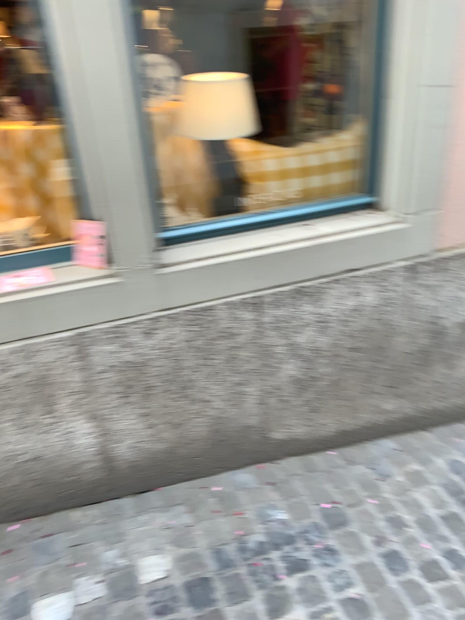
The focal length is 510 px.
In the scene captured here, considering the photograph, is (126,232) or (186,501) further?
(186,501)

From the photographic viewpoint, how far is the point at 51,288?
1586mm

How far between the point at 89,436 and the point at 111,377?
24 cm

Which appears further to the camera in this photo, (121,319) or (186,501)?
(186,501)

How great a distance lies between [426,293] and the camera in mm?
2027

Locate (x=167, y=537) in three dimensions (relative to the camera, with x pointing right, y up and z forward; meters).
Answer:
(-0.22, -0.82, 1.79)

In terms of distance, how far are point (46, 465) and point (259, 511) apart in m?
0.79

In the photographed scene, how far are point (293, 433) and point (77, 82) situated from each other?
1502 mm

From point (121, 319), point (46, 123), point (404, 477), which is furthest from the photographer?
point (404, 477)

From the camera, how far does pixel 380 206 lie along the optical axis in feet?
6.49

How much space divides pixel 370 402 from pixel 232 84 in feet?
4.50

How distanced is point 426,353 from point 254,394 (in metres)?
0.77

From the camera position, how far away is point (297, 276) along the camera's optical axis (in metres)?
1.83

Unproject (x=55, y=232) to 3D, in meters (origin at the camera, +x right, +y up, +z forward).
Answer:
(-0.64, 0.26, 1.88)

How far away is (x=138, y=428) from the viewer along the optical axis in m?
1.87

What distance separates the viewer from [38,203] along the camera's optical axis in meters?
1.91

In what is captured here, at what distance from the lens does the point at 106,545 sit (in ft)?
5.76

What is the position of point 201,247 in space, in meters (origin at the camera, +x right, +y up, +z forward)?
(-0.10, 0.19, 1.75)

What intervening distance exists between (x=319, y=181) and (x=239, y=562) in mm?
1386

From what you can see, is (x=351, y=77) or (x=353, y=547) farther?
(x=351, y=77)

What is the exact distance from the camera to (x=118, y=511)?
1.88 metres

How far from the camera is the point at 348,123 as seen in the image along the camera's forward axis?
201 cm

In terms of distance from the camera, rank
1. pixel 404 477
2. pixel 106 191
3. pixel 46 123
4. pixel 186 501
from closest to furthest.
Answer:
pixel 106 191 → pixel 46 123 → pixel 186 501 → pixel 404 477
